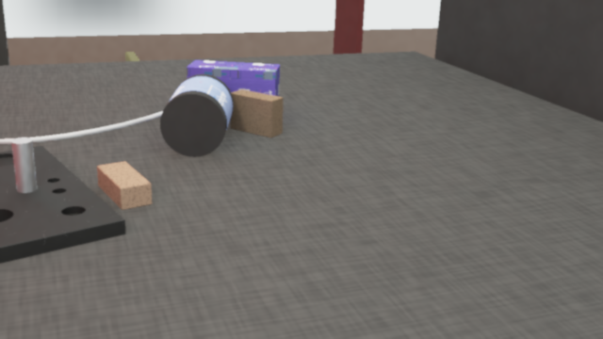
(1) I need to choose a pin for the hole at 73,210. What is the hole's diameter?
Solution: 2 cm.
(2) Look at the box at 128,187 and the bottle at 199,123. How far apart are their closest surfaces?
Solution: 8 cm.
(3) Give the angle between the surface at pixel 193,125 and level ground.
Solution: 90 degrees.
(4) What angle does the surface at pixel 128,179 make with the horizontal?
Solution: 0 degrees.
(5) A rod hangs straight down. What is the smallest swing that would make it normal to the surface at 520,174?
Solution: 0 degrees.
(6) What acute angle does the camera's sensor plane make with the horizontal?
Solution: 70 degrees.
